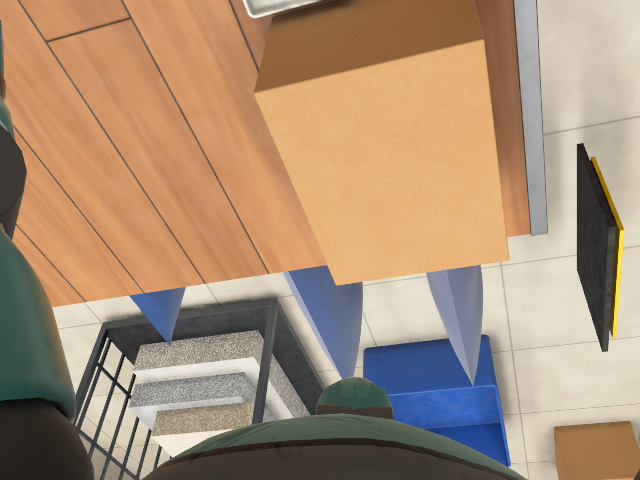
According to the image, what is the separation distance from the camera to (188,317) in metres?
2.652

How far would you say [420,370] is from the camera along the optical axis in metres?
2.670

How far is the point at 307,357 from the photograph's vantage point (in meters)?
2.862

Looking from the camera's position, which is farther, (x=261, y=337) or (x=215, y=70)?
(x=261, y=337)

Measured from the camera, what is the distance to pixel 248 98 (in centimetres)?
78.3

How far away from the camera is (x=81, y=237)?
0.994m

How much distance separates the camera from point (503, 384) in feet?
9.837

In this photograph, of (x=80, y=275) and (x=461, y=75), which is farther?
(x=80, y=275)

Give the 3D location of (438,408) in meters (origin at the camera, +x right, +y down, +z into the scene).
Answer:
(0.619, 0.880, 3.178)

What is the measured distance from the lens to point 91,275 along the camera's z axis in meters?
1.064

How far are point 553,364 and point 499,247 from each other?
7.773ft

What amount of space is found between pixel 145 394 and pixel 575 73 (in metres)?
2.143

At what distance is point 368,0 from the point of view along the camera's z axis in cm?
65.6

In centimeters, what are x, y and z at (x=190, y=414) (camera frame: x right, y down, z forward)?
(-56.0, 75.5, 263.2)

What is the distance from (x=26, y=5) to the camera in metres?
0.710

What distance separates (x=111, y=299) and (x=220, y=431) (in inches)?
29.67

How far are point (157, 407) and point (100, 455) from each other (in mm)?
1543

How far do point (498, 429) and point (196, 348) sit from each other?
1667 mm

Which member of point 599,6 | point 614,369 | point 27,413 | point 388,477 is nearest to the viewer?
point 388,477

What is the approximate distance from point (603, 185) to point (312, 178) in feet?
4.155

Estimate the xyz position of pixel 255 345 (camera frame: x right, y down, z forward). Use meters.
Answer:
(-0.275, 0.450, 2.596)

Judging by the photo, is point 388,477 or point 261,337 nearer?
point 388,477

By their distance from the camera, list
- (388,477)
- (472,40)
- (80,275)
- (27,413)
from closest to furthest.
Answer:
(388,477), (27,413), (472,40), (80,275)
